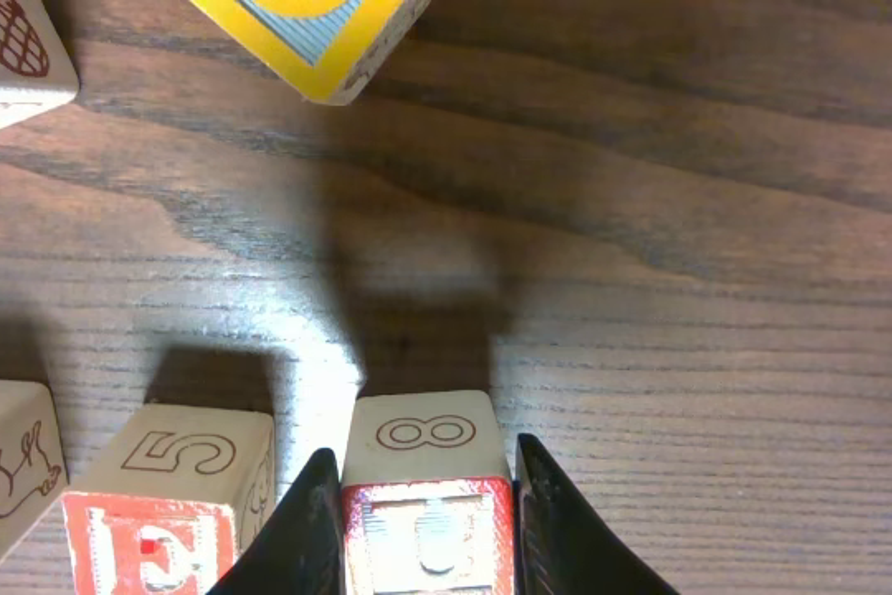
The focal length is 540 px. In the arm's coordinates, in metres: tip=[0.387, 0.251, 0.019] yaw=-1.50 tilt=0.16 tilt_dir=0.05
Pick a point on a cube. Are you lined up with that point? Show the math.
Cube: pixel (170, 503)
Where the gripper would land: (411, 491)
Gap right in the image ≈ -0.041 m
Gap up in the image ≈ 0.000 m
Image right, in the arm's axes = (cos(yaw), sin(yaw)) = (cos(-1.50), sin(-1.50)) = (0.071, -0.997)
Image up, in the arm's axes = (-sin(yaw), cos(yaw)) = (0.997, 0.071)
Move = gap right × image right + gap up × image up = -0.041 × (0.071, -0.997) + 0.000 × (0.997, 0.071) = (-0.003, 0.041) m
Target = tip + move = (0.387, 0.251) + (-0.003, 0.041) = (0.384, 0.292) m
Length of the move = √((-0.003)² + 0.041²) = 0.041 m
Lined up (within 0.02 m)? 0.041 ≥ 0.02, so no
